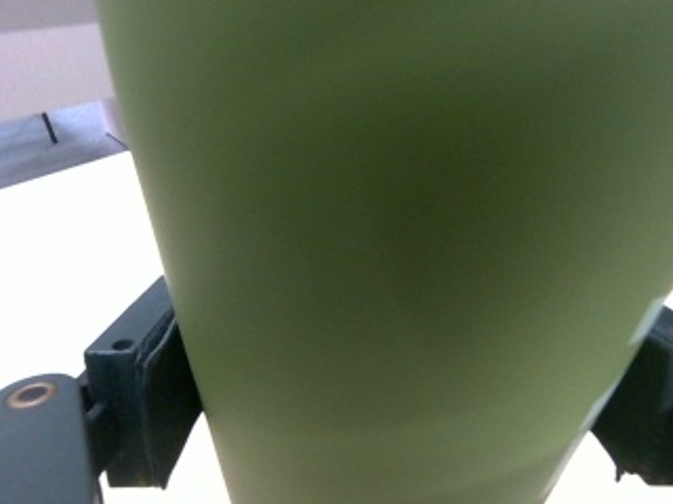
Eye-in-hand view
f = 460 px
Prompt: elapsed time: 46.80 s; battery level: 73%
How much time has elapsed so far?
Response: The elapsed time is 46.80 s.

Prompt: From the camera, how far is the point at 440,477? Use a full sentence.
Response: The point at 440,477 is at a depth of 67 millimetres.

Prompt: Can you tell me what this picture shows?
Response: A close-up of a smooth green, tapered object, possibly a cup, between the dark jaws of a gripper, with a bright white surface behind it.

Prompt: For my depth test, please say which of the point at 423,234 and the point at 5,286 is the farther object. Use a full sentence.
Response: Between the point at 423,234 and the point at 5,286, the greater distance from the camera belongs to the point at 5,286.

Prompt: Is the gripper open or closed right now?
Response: The gripper is open, with its jaws spread apart on either side of the green object.

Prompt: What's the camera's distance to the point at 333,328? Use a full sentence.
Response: The camera's distance to the point at 333,328 comes out to 51 millimetres.

